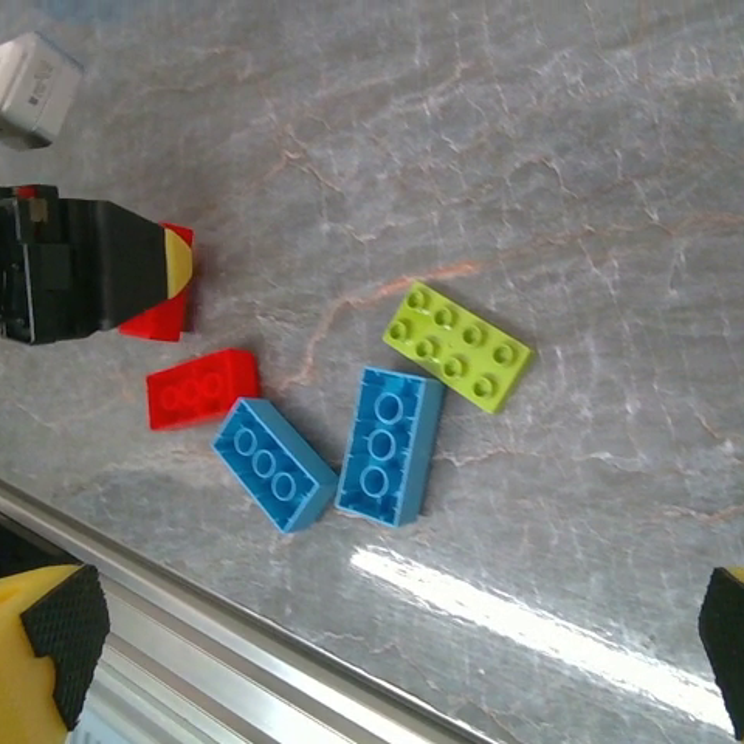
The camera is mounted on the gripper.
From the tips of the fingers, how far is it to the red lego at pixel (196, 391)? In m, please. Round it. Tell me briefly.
Distance is 0.25m.
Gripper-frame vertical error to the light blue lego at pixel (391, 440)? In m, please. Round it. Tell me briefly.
You'd move 0.07m down.
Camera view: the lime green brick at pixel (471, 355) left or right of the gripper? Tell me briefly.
It's right for the lime green brick at pixel (471, 355).
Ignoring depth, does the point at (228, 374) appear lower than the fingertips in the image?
No.
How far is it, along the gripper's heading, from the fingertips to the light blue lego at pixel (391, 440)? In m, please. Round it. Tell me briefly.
About 0.15m, forward only.
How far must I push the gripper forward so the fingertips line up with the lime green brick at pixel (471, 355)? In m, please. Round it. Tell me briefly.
It's 0.16m.
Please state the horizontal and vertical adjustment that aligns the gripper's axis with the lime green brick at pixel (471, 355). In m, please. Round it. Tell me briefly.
Shift 0.03m right and 0.04m down.
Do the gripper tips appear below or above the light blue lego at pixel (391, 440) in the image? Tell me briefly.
The gripper tips appear below the light blue lego at pixel (391, 440) in the image.
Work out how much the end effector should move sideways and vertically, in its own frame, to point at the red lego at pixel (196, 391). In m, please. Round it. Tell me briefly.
It's 0.11m left and 0.08m down in the gripper's frame.
